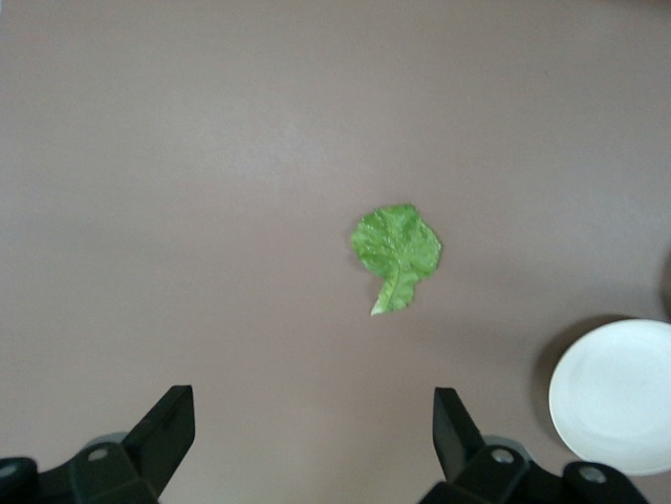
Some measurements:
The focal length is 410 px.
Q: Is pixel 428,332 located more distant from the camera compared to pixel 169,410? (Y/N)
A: Y.
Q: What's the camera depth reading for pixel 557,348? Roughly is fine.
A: Approximately 60 centimetres.
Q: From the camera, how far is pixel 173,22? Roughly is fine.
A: Approximately 61 centimetres.
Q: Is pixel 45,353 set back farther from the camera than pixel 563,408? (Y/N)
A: Y.
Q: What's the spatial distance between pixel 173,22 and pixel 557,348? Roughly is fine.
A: Approximately 75 centimetres.
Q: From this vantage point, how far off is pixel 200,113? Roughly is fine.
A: Approximately 62 centimetres.
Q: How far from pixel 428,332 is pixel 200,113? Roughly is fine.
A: Approximately 48 centimetres.
